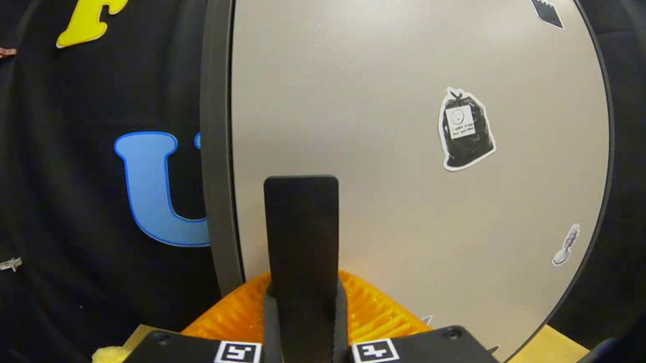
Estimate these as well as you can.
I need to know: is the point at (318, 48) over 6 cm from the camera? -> yes
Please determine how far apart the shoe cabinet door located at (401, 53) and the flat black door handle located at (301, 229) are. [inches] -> 5.1 in
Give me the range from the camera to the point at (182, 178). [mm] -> 533 mm
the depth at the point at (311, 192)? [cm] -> 10.3 cm
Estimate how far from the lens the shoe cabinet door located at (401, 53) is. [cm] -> 14.4 cm
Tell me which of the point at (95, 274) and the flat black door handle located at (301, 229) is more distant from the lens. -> the point at (95, 274)
